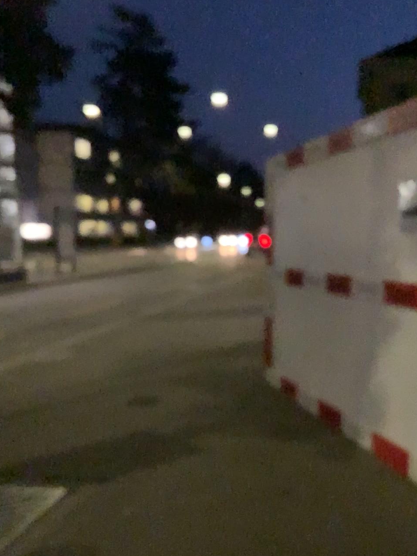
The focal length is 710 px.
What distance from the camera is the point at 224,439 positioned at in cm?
485

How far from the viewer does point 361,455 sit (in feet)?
14.7

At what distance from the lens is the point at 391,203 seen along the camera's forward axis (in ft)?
13.7

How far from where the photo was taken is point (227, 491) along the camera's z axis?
3834 mm

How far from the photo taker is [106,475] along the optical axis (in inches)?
163

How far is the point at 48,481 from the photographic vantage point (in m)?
4.07

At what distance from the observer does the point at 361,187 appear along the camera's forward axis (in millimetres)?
4593

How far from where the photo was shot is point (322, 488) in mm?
3844

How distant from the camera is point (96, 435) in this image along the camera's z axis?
496 cm
